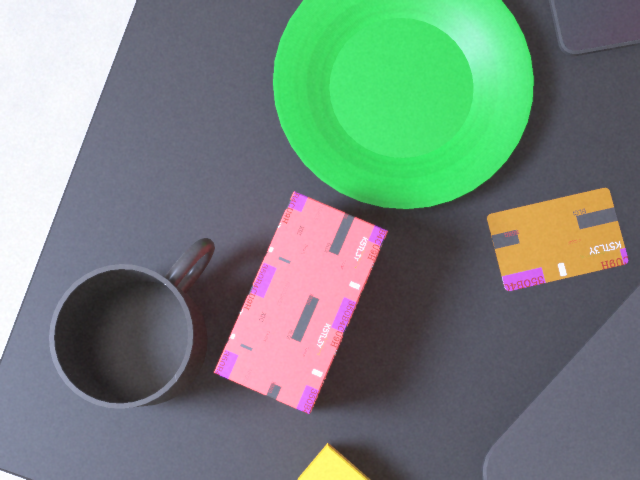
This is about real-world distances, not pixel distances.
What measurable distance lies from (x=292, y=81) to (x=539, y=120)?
6.78 inches

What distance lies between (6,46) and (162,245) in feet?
2.517

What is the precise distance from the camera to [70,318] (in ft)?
2.212

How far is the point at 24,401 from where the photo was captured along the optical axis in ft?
2.345

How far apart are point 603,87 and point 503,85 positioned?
0.238ft

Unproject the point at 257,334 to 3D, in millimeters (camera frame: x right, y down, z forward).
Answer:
(-38, 57, 644)

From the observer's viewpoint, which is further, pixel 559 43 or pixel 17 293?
pixel 17 293

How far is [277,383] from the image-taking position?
0.640 metres

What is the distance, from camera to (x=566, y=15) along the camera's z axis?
2.429 feet

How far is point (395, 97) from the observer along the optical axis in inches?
29.03

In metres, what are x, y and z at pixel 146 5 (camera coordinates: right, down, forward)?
(-0.122, -0.164, 0.751)

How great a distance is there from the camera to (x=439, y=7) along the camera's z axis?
74.0 cm

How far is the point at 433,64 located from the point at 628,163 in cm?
15.0

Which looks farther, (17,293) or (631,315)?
(17,293)

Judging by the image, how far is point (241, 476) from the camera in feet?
2.320

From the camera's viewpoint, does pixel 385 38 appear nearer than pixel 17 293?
Yes

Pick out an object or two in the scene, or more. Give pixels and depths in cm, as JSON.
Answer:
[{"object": "mug", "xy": [132, 332], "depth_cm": 71.6}, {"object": "card", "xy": [557, 239], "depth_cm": 72.7}]

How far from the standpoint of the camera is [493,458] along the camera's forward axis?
698 millimetres
